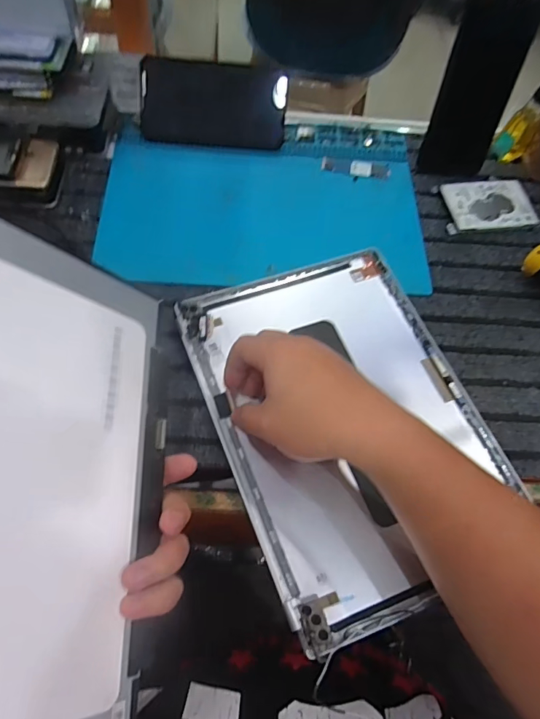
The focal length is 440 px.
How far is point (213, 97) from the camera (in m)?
0.495
